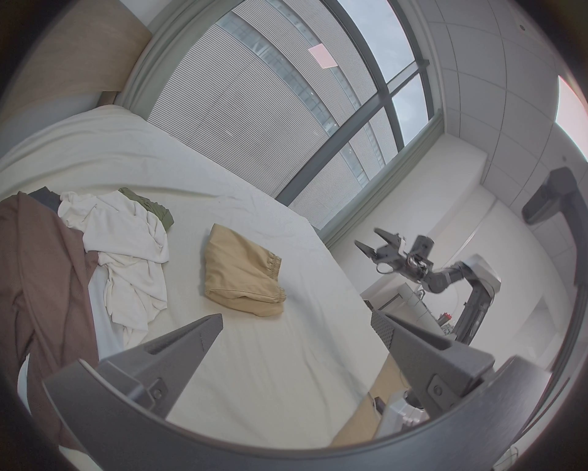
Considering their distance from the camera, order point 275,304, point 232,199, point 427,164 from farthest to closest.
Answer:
point 427,164 → point 232,199 → point 275,304

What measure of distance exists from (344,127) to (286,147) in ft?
2.05

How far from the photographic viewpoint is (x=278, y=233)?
0.88 m

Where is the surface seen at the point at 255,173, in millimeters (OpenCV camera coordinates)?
(-335, -554, 1329)

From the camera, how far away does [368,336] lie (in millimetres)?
710

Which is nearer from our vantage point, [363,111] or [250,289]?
[250,289]

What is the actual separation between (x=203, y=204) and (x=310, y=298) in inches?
21.99

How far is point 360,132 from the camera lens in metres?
1.39

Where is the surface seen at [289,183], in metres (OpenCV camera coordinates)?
(-0.036, -0.520, 1.548)

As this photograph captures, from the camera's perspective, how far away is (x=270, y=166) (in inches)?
53.39

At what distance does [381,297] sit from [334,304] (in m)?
1.87

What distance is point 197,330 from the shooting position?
0.07 meters

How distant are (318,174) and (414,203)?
134.9 centimetres

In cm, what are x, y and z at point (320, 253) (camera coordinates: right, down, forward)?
(21.0, 13.6, 120.3)

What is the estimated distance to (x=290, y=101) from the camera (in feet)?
3.38

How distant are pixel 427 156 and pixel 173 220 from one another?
9.316 ft

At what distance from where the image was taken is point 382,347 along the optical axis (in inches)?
28.48

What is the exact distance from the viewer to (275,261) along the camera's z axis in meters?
0.52

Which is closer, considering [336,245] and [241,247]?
[241,247]

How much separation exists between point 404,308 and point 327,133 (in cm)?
244.5

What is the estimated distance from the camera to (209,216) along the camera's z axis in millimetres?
525

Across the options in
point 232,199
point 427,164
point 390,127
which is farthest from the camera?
point 427,164

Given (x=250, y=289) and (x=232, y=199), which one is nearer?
(x=250, y=289)
